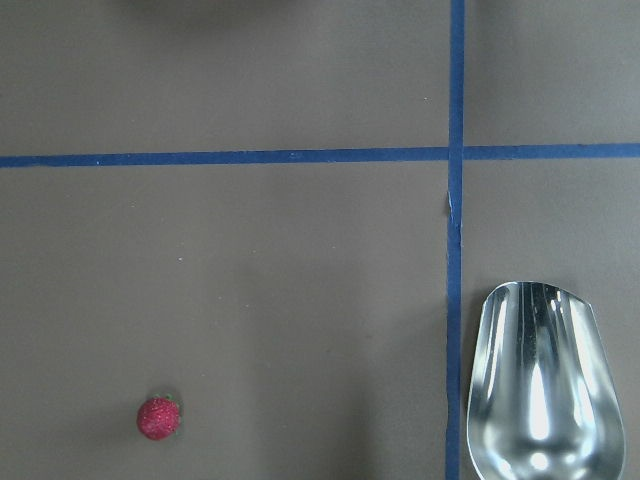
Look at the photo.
> I'd like the distance from the camera to point (256, 254). (in inches)
approx. 14.3 inches
> is point (81, 434) further away than 8 inches from cam
Return a boolean.
true
> How far from the camera would you say point (494, 269) is, in inches?
approx. 13.4 inches
> Depth to point (335, 199), please. (in inches)
approx. 14.0 inches
